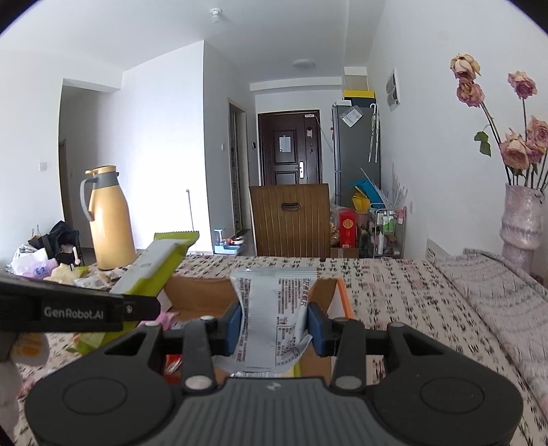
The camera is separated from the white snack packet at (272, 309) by 11.7 centimetres.
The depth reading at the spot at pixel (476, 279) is 44.5 centimetres.
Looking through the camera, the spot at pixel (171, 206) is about 283.8 centimetres away.
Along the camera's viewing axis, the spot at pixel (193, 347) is 7.3 centimetres out.
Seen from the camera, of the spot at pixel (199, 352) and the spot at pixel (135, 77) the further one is the spot at pixel (135, 77).
